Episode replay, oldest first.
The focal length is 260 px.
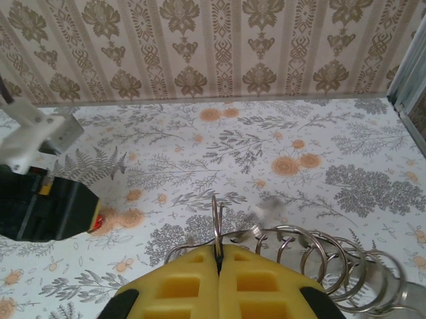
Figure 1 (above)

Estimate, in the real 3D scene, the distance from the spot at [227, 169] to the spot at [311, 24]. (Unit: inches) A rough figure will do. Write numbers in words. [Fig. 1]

Twelve inches.

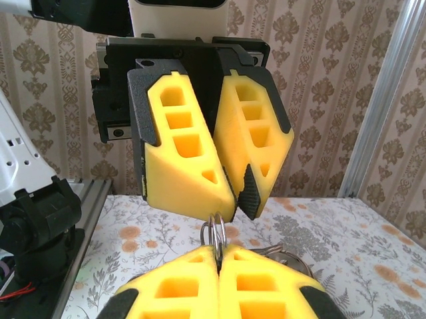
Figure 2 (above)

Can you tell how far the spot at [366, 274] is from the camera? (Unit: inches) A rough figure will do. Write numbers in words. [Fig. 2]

Nineteen inches.

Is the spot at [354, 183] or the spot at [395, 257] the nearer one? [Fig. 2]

The spot at [395, 257].

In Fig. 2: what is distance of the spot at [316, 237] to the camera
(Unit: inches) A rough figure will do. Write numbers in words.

Twenty-two inches.

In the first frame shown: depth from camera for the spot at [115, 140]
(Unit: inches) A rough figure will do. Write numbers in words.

Nineteen inches.

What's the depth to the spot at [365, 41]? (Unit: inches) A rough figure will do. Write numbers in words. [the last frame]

Twenty-seven inches.

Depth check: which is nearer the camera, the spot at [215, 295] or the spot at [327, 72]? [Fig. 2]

The spot at [215, 295].

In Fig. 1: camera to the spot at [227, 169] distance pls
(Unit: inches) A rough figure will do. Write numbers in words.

Sixteen inches.

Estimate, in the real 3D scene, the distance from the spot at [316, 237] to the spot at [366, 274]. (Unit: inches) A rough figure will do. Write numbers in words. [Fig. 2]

Four inches.

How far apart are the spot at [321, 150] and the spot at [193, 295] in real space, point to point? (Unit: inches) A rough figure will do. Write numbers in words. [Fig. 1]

Sixteen inches.

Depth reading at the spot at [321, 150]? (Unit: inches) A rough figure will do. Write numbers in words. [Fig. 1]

Seventeen inches.

